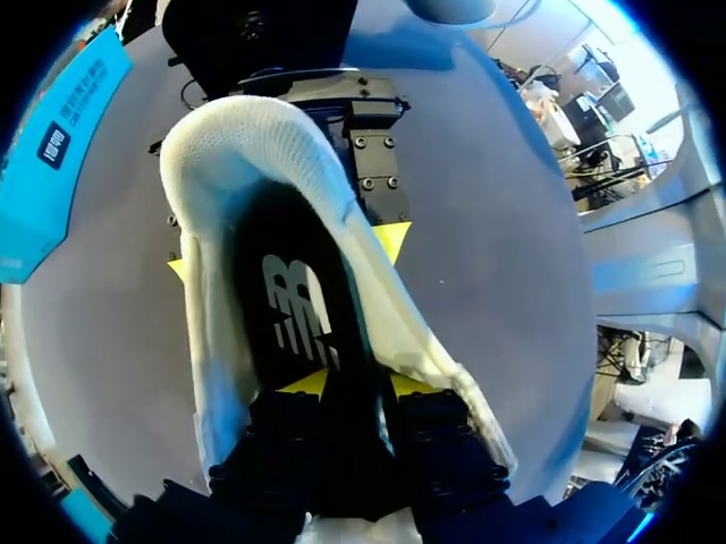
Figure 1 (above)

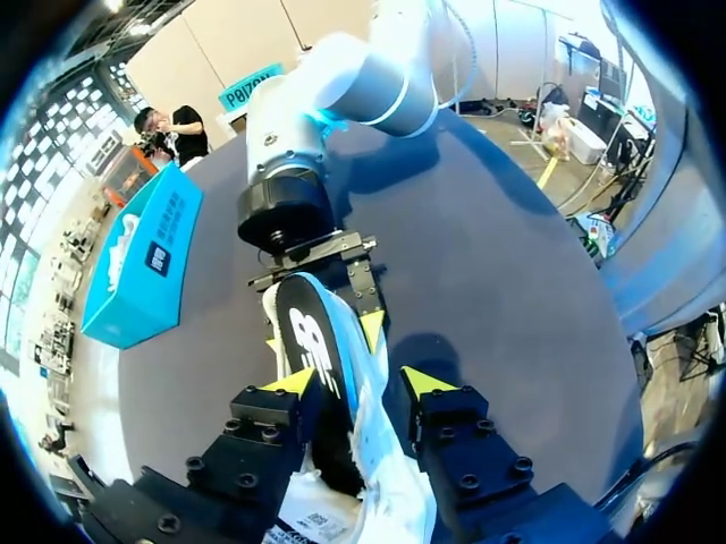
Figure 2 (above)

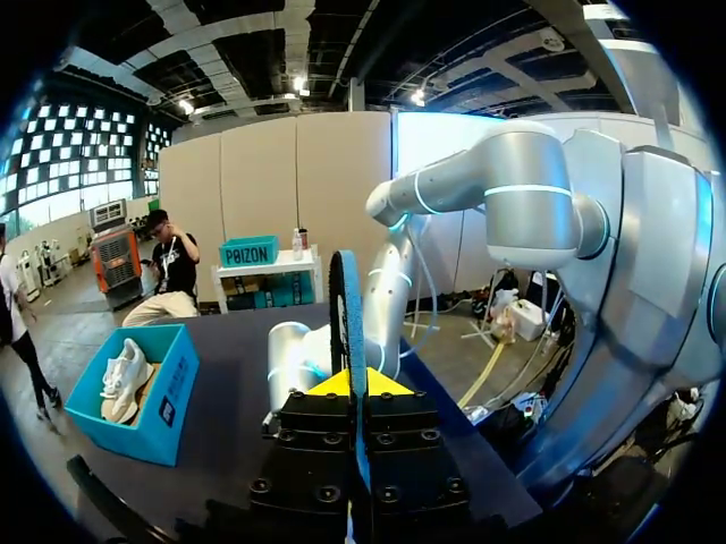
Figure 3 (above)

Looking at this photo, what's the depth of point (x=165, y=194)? 172.4 cm
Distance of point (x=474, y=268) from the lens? 250.4 cm
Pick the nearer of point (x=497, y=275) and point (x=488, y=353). point (x=488, y=353)
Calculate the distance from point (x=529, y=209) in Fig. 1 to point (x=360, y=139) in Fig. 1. 19.6 cm
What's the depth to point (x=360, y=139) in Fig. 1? 9.6 cm
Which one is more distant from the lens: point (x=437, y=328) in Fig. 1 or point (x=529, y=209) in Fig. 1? point (x=529, y=209) in Fig. 1
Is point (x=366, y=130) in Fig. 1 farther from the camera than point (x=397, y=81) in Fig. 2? no
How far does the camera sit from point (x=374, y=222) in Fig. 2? 31.6 cm
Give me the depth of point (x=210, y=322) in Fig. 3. 78.7 cm
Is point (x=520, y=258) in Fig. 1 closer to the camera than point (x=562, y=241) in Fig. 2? yes
